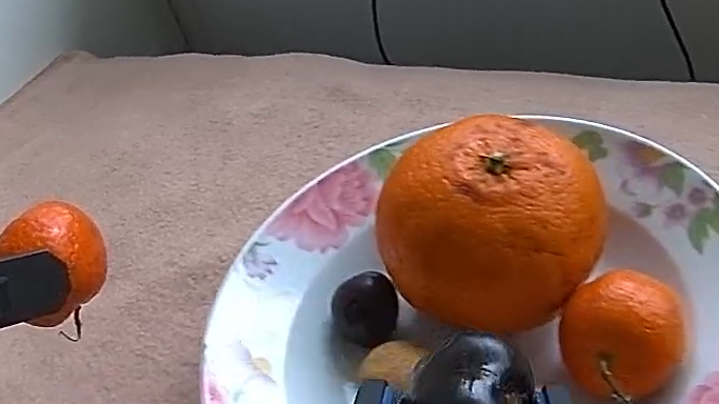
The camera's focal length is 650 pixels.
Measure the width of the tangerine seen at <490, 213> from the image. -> Around 67 mm, I'd say.
